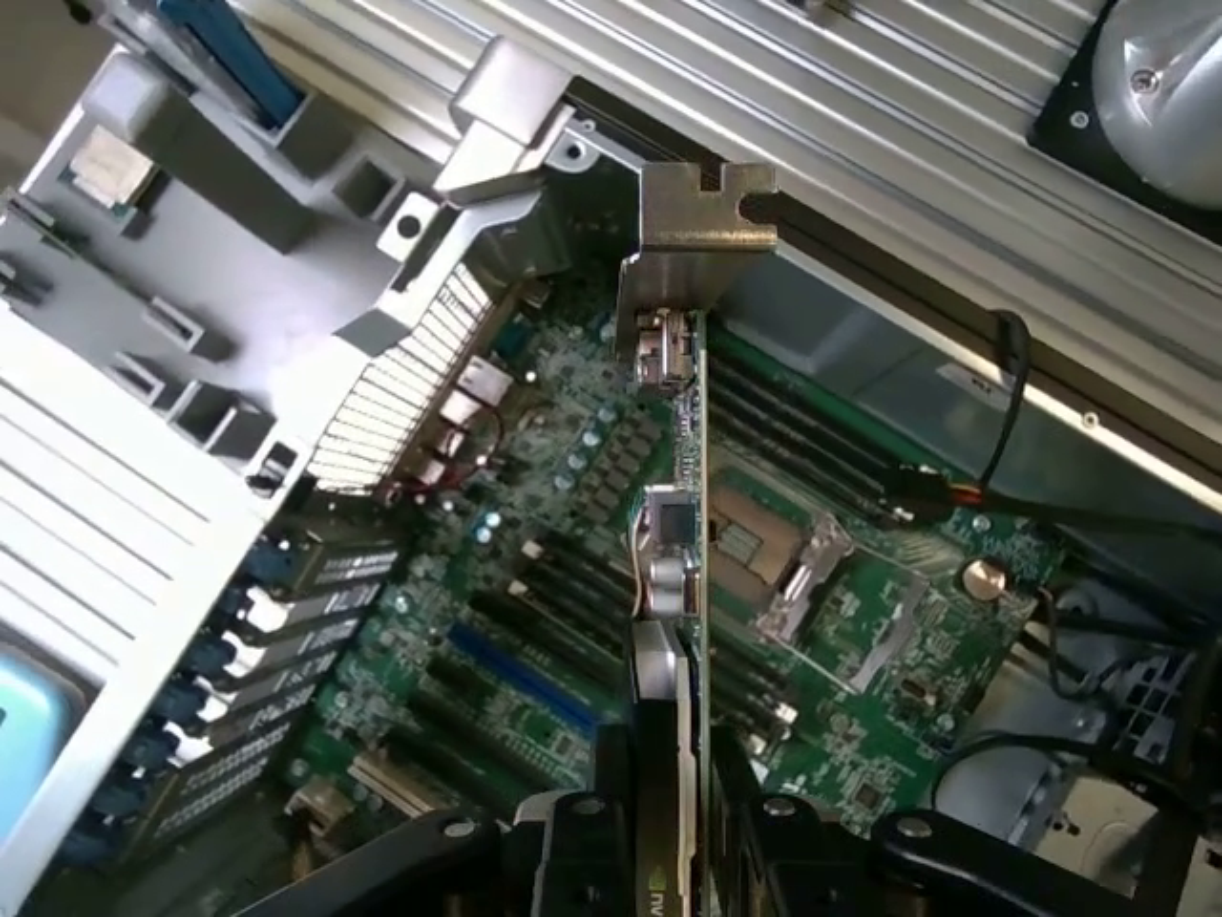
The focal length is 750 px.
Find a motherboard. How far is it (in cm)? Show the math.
Location: (863, 625)
Edges: (412, 504), (926, 789)
Size in pixels = √((926 - 412)² + (789 - 504)²) = 588 px
True size ≈ 29.7 cm
Depth = focal length × true size / size in pixels = 750 × 29.7 / 588 = 37.9 cm
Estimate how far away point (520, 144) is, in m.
0.25
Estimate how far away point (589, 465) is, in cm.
39.1
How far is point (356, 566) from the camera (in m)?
0.34
